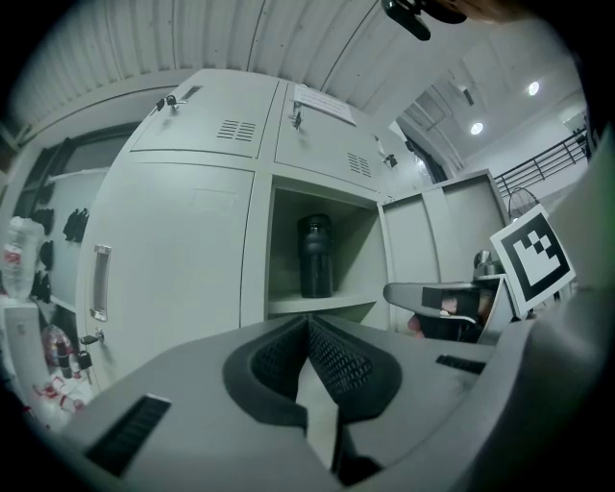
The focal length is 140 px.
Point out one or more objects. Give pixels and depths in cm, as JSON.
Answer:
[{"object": "bottle", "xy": [314, 255], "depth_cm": 32.0}]

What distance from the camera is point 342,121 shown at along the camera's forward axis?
1.255ft

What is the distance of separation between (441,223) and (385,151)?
0.366 meters

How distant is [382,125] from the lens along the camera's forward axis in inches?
20.71

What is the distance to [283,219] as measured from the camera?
0.399 metres

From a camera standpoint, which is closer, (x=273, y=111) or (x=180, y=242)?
(x=180, y=242)

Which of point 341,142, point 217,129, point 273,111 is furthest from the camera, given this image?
point 341,142

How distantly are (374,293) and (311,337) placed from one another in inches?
11.52

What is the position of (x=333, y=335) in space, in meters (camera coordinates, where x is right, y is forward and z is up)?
(0.016, 0.079, -0.055)

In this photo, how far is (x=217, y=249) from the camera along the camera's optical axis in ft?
0.587

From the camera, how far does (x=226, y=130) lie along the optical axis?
22.4cm

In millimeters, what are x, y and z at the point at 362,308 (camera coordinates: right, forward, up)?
(153, 365, -177)

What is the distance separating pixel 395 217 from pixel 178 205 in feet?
1.366

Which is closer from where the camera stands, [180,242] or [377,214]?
[180,242]

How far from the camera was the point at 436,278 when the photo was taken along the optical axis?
8.70 inches

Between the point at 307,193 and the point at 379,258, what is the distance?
0.227 metres

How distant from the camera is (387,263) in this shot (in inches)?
11.52

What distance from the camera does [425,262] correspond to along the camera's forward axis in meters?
0.243
